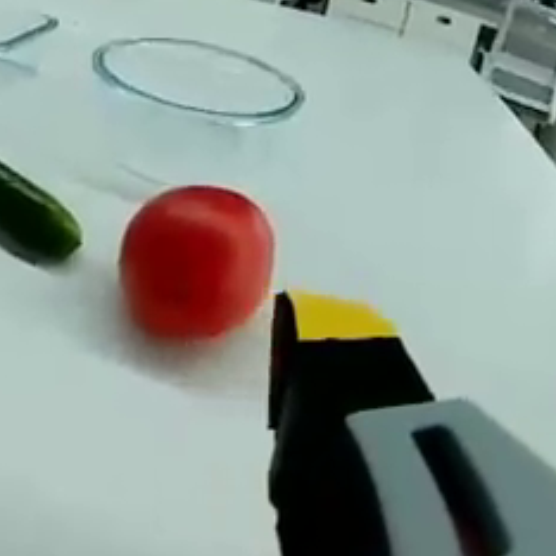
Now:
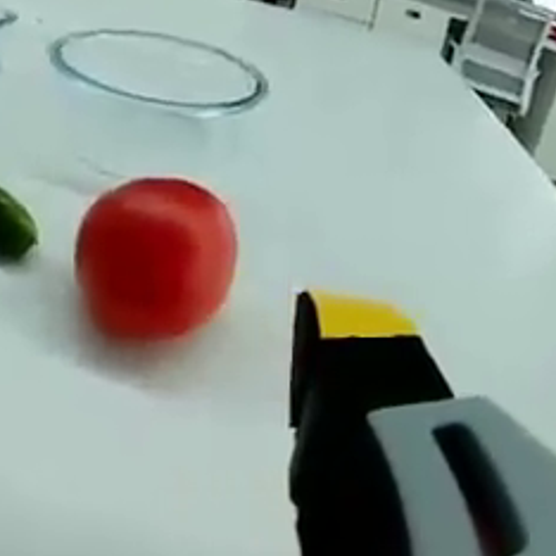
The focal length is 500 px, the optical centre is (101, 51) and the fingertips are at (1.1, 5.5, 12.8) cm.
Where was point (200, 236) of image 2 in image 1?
[239, 242]
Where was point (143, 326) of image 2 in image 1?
[183, 327]
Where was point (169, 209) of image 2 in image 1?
[210, 216]
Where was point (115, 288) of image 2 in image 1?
[156, 291]
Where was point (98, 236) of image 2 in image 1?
[142, 241]
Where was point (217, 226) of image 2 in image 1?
[255, 233]
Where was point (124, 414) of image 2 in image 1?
[161, 414]
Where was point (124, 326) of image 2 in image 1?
[164, 327]
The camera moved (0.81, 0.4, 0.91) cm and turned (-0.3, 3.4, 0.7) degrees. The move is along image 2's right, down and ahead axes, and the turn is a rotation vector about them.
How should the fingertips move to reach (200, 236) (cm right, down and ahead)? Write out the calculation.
Match in image 1: (239, 242)
Lens distortion: too large to triangulate
Estimated depth: about 18.8 cm
Right of the camera: about 4.0 cm
Down from the camera: about 7.4 cm
From the fingertips = (right, down, depth) - fingertips = (4.0, 7.4, 18.8) - (1.1, 5.5, 12.8) = (2.9, 1.9, 6.0) cm
Between the fingers? no
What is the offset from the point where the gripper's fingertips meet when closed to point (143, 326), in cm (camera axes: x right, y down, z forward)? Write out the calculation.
Match in image 1: (183, 327)
Lens distortion: too large to triangulate
Estimated depth: about 18.0 cm
Right of the camera: about 1.7 cm
Down from the camera: about 11.2 cm
From the fingertips = (right, down, depth) - fingertips = (1.7, 11.2, 18.0) - (1.1, 5.5, 12.8) = (0.6, 5.7, 5.2) cm
Between the fingers? no
